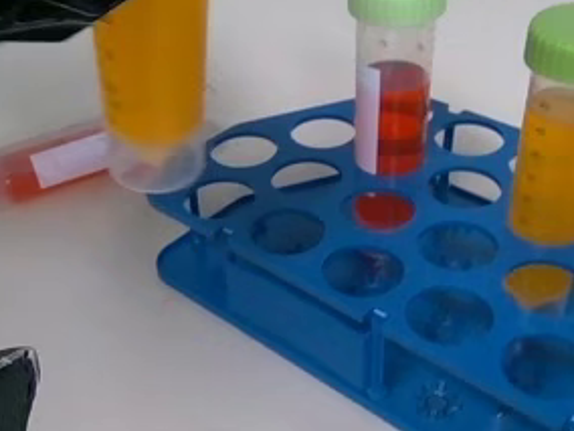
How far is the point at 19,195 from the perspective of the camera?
1.234 ft

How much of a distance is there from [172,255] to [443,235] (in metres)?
0.12

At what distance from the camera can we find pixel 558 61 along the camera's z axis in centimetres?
24.7

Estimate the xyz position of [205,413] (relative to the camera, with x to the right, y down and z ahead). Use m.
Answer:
(-0.029, 0.071, 0.280)

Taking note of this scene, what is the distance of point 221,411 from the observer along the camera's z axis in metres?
0.28

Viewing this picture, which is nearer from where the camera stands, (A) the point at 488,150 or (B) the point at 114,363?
(B) the point at 114,363

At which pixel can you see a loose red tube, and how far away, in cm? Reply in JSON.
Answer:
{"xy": [43, 162], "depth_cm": 37.7}

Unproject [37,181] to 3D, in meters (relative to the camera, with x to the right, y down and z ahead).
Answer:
(-0.119, -0.016, 0.380)

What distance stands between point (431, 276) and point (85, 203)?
18.7 cm

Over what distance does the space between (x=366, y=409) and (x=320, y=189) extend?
3.48 inches

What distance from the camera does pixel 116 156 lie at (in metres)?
0.23

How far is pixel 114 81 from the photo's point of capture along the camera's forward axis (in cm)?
21.0

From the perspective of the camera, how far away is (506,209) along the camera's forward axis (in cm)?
30.2

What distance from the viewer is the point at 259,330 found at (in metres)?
0.30

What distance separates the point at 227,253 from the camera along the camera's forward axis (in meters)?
0.29

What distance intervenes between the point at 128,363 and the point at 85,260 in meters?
0.07

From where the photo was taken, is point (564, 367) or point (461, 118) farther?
point (461, 118)
